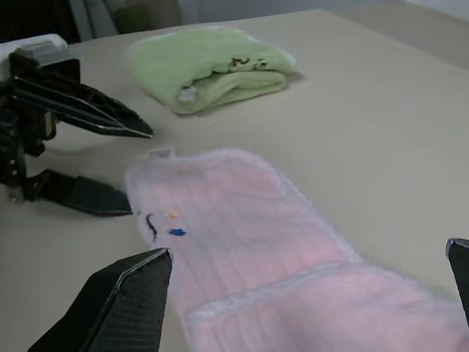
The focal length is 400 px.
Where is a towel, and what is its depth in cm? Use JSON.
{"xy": [193, 69], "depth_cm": 40.4}
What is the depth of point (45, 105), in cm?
23.6
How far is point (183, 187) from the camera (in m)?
0.32
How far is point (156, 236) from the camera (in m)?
0.27
